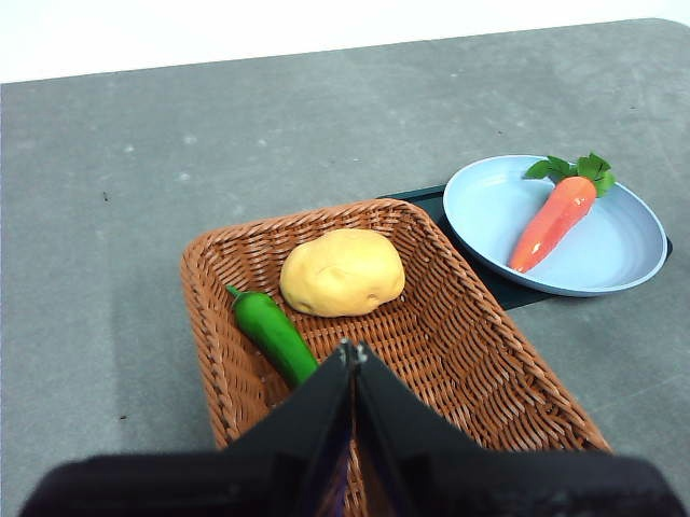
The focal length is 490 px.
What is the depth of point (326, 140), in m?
0.576
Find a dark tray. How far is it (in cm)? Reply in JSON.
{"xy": [511, 295], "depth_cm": 41.7}
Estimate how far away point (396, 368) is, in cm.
34.6
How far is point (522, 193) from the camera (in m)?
0.517
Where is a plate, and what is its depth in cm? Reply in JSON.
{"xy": [611, 252], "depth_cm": 46.0}
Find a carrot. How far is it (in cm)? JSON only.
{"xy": [580, 182], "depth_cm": 47.2}
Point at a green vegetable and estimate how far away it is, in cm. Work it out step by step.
Location: (264, 323)
Edges: (254, 343), (285, 315)
Apparent span = √((285 - 254)² + (343 - 315)²) = 42 px
Real span ≈ 2.8 cm
Distance from the camera = focal length × real span / apparent span = 490 × 2.8 / 42 = 32.7 cm
